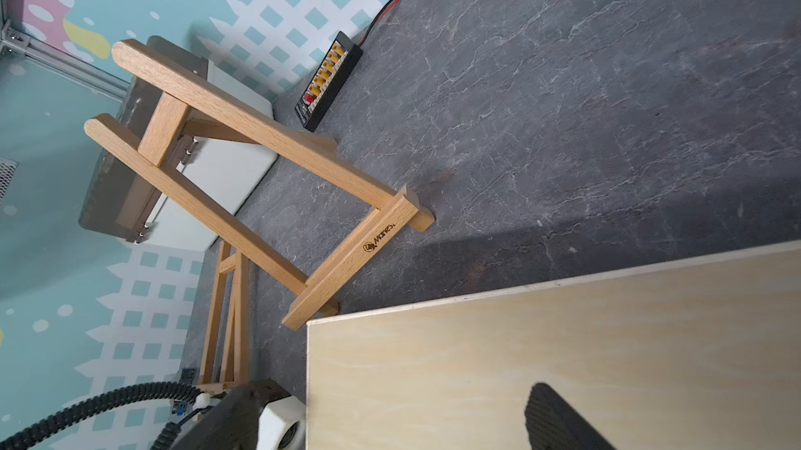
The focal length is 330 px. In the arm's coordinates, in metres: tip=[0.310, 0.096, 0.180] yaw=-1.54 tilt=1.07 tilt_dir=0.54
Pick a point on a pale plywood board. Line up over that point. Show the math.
Pale plywood board: at (720, 424)
Spot straight below the gripper: (573, 393)
Gap right in the image ≈ 0.070 m
Gap up in the image ≈ -0.008 m
Image right, in the arm's axes = (cos(yaw), sin(yaw)) = (cos(-1.54), sin(-1.54)) = (0.031, -1.000)
Image up, in the arm's axes = (-sin(yaw), cos(yaw)) = (1.000, 0.031)
Move = gap right × image right + gap up × image up = 0.070 × (0.031, -1.000) + (-0.008) × (1.000, 0.031) = (-0.006, -0.070) m
Target = tip + move = (0.310, 0.096) + (-0.006, -0.070) = (0.304, 0.026) m
Length of the move = √((-0.006)² + (-0.070)²) = 0.070 m
Lined up before the move (within 0.02 m)? 0.070 ≥ 0.02, so no
